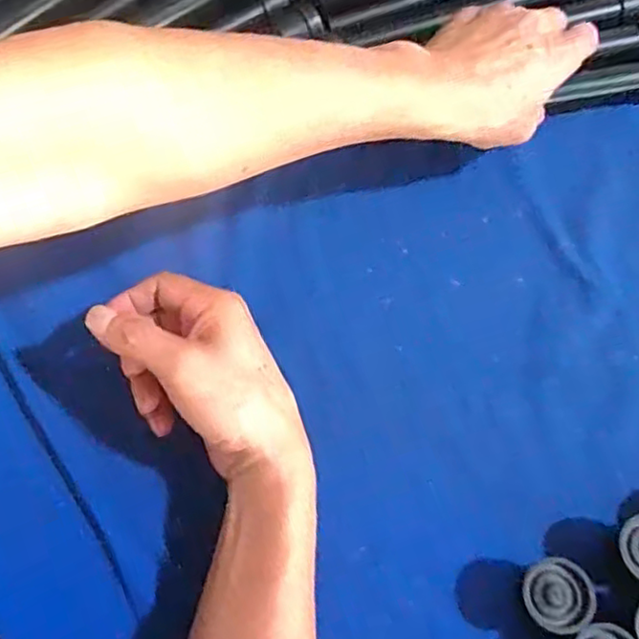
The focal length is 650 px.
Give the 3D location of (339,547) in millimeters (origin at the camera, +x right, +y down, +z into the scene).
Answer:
(9, 131, 374)

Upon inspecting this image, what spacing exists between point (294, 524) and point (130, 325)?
134 mm

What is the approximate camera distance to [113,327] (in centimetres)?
34.5

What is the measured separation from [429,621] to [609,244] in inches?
10.63

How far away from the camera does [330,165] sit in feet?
1.551

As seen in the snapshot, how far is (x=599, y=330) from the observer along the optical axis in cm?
42.8

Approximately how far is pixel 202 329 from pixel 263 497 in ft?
0.310

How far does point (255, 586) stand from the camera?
318 mm

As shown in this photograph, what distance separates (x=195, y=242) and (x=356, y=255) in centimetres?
11.3

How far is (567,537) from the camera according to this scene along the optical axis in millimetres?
371

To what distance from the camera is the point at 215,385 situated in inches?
13.03

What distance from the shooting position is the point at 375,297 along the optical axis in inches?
17.56

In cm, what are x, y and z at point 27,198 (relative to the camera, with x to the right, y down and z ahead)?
(-11.9, -4.9, 25.7)

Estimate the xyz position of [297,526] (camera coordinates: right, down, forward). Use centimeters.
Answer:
(-1.2, 10.4, 32.7)

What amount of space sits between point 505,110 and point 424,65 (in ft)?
0.196

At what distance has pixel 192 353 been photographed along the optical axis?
0.335 metres

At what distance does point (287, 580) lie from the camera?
31.8cm
